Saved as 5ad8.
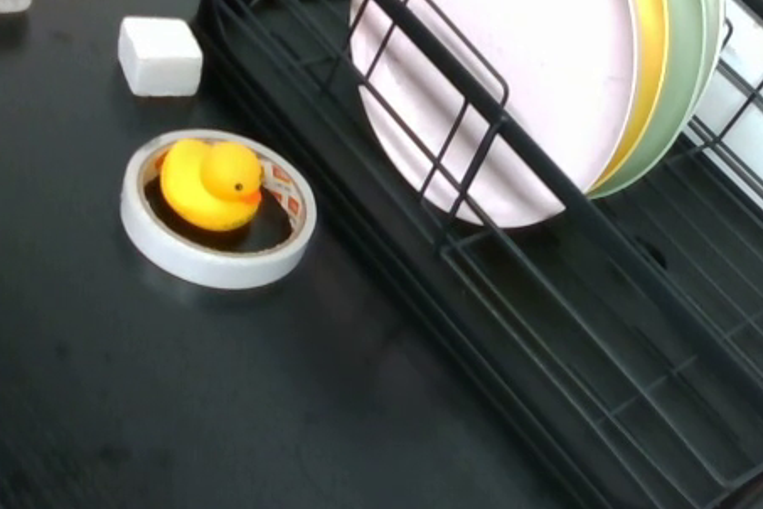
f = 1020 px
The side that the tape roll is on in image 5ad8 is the left.
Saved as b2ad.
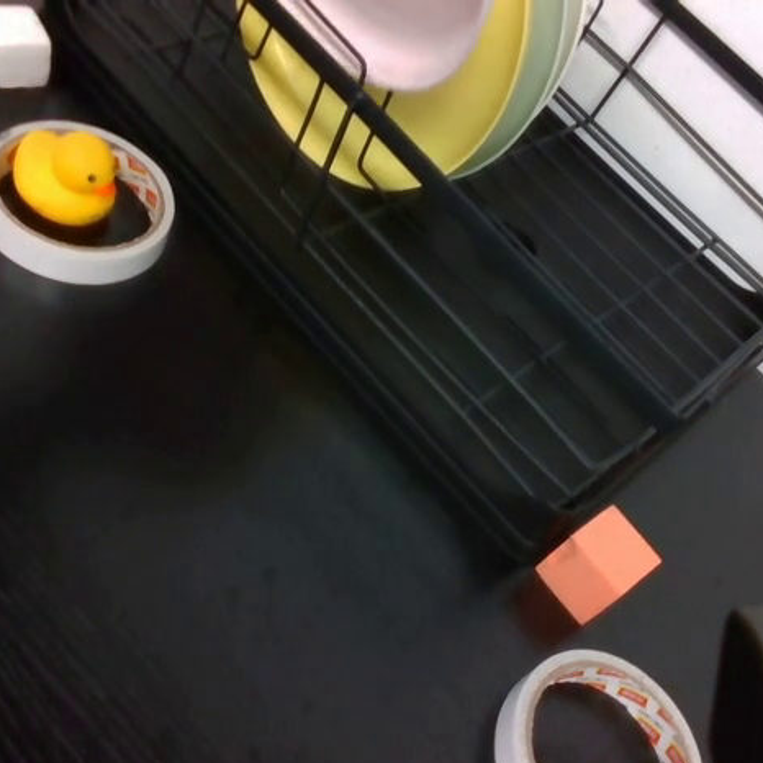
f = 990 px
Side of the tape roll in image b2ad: left.
